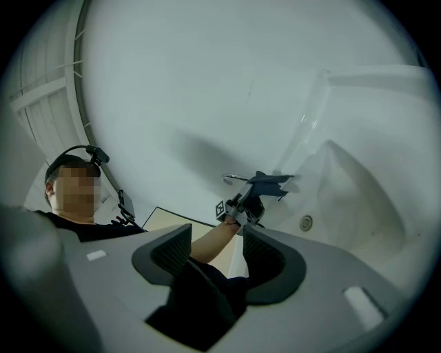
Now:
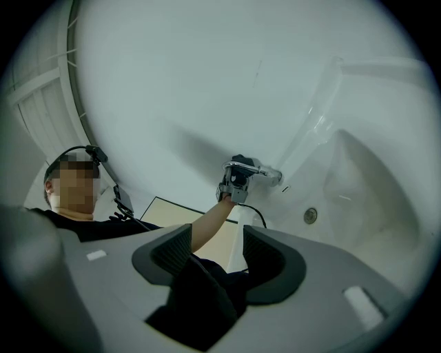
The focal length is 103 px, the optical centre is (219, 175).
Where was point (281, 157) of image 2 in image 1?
[276, 166]
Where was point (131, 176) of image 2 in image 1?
[134, 184]
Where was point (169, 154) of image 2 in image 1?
[170, 164]
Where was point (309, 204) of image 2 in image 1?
[304, 212]
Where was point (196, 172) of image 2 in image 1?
[195, 181]
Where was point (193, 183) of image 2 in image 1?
[193, 193]
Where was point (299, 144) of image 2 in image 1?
[291, 153]
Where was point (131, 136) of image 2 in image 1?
[135, 146]
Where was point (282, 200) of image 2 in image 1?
[279, 209]
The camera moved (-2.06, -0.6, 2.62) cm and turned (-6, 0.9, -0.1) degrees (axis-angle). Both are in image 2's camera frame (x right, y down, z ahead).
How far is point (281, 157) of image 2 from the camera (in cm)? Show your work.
Same point in image 1: (276, 166)
Lens distortion: too large to triangulate
Estimated depth ≈ 42.7 cm
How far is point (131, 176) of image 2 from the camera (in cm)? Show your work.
Same point in image 1: (134, 184)
Lens distortion: too large to triangulate
Estimated depth ≈ 104.6 cm
